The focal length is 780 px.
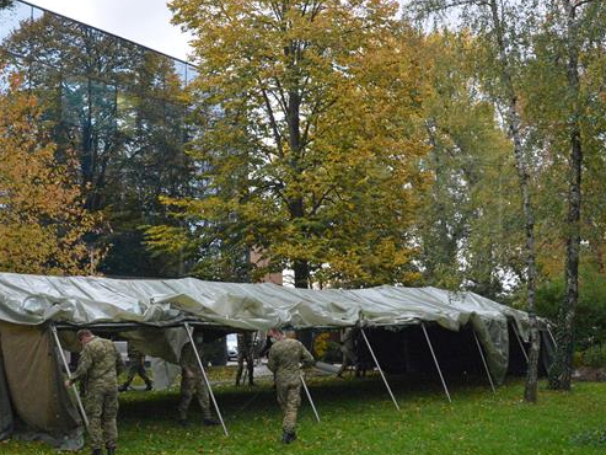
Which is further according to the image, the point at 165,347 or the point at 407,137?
the point at 407,137

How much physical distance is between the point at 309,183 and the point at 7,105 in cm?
789

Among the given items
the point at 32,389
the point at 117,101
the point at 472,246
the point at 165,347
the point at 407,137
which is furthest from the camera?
the point at 117,101

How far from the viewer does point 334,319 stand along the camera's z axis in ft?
50.8

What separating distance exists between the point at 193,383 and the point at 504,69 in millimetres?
8890

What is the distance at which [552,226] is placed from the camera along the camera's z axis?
17.4 m

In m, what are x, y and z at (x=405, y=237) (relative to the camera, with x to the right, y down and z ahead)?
(3.02, 0.30, 23.29)

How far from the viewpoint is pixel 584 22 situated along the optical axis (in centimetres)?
1430

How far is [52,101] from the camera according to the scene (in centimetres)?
2423

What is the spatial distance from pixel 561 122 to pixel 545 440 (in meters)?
7.41

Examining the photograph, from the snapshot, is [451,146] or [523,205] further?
[451,146]

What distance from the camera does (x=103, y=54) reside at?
2654 cm

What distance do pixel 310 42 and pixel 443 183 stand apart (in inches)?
347

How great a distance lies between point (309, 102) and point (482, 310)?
7.71m

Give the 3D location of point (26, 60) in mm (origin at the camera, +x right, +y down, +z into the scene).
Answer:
(-8594, -5174, 23867)

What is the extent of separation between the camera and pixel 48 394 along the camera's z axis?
443 inches

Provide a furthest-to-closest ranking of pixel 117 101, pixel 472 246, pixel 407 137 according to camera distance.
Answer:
pixel 117 101 → pixel 407 137 → pixel 472 246

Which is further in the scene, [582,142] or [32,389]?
[582,142]

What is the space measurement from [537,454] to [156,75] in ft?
71.0

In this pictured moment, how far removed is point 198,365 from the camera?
13.6m

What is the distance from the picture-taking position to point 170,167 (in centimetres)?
2821

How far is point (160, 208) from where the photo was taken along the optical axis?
27684mm

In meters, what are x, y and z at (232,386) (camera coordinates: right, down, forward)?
(-1.79, 4.06, 20.07)
